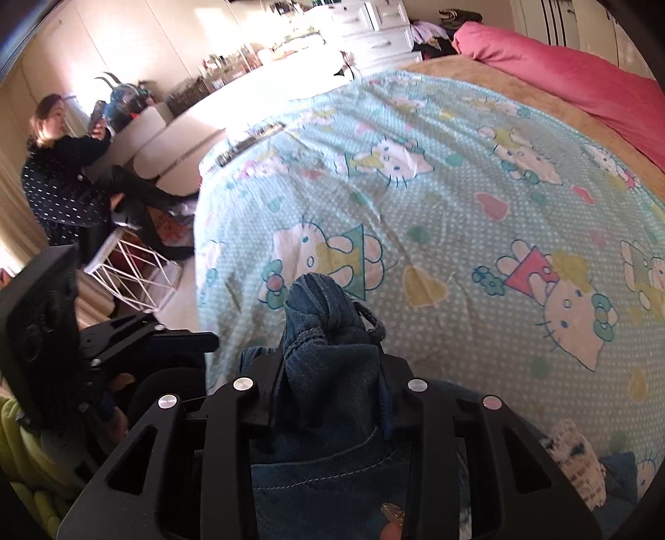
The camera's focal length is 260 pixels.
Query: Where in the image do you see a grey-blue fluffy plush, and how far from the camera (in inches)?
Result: not visible
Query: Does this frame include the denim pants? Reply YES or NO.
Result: YES
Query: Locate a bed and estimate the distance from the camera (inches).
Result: (x=478, y=199), 8.1 inches
